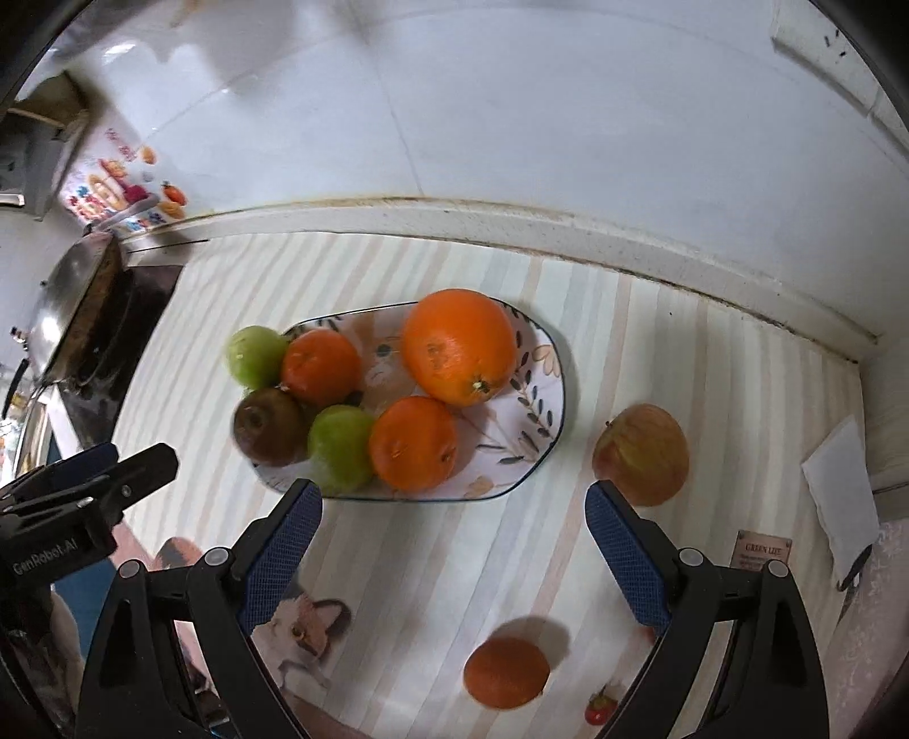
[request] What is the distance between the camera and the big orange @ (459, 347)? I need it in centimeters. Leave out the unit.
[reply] 20.5
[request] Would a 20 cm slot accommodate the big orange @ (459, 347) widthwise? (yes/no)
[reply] Yes
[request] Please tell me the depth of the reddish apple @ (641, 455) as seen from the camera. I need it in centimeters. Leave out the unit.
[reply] 18.0
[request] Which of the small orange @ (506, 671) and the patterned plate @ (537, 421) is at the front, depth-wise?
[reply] small orange
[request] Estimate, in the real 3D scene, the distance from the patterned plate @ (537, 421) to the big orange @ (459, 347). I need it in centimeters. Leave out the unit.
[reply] 8.1
